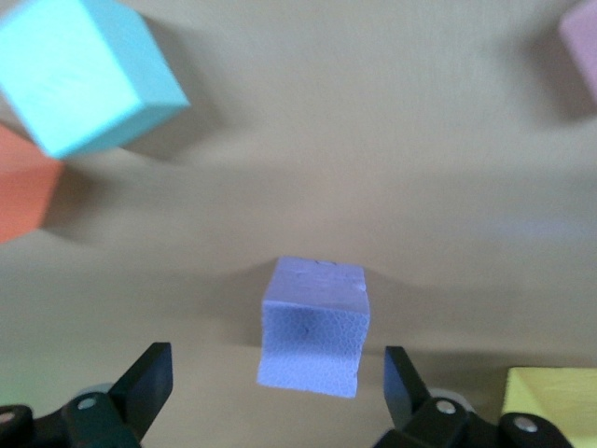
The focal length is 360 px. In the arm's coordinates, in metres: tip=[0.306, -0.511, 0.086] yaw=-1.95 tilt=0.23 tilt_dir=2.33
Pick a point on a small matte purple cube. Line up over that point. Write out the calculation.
Small matte purple cube: at (313, 325)
Where the gripper would land: (286, 331)
Gap right in the picture ≈ 0.014 m
Gap up in the picture ≈ 0.005 m
Picture right, in the arm's axes = (cos(yaw), sin(yaw)) = (cos(-1.95), sin(-1.95)) = (-0.370, -0.929)
Picture up, in the arm's axes = (-sin(yaw), cos(yaw)) = (0.929, -0.370)
Move = gap right × picture right + gap up × picture up = 0.014 × (-0.370, -0.929) + 0.005 × (0.929, -0.370) = (-0.001, -0.015) m
New position = tip + move = (0.306, -0.511) + (-0.001, -0.015) = (0.305, -0.526) m
Distance to move = √((-0.001)² + (-0.015)²) = 0.015 m
Lined up to begin with (within 0.02 m)? 0.015 < 0.02, so yes
